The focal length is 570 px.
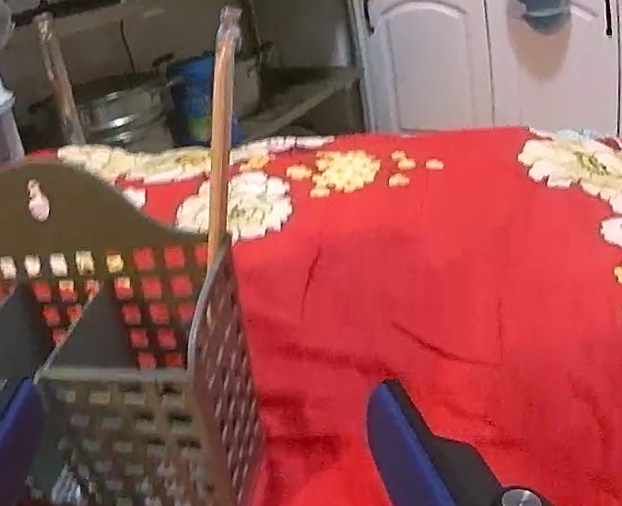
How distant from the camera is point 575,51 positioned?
1.459 m

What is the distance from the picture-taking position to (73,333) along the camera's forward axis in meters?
0.212

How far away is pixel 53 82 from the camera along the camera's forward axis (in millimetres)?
751

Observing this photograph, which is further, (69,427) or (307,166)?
(307,166)

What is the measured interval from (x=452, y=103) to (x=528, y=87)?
258mm

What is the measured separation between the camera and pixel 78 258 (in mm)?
245

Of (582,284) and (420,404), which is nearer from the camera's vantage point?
(420,404)

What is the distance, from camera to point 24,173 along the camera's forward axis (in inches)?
8.91

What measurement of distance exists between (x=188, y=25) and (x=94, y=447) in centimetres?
158.4

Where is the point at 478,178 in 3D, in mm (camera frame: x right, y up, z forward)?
(155, 67, 501)

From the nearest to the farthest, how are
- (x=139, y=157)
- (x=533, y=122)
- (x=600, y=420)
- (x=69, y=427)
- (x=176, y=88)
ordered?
(x=69, y=427)
(x=600, y=420)
(x=139, y=157)
(x=176, y=88)
(x=533, y=122)

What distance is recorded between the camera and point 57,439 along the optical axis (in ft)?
0.691

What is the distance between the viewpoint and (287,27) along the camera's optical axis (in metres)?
1.805

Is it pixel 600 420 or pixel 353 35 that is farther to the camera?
pixel 353 35

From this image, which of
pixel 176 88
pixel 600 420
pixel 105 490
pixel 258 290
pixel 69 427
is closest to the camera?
pixel 69 427

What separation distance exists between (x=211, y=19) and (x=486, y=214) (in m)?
1.478

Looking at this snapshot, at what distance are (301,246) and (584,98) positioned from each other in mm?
1447

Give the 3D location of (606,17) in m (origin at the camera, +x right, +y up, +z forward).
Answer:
(0.877, 0.650, 1.362)

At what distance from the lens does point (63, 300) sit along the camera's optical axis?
256 millimetres

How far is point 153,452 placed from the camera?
0.204 metres

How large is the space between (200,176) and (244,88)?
786mm

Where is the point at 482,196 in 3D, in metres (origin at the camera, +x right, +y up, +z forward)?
(0.149, 0.047, 0.473)

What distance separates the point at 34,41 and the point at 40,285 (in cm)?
64.3
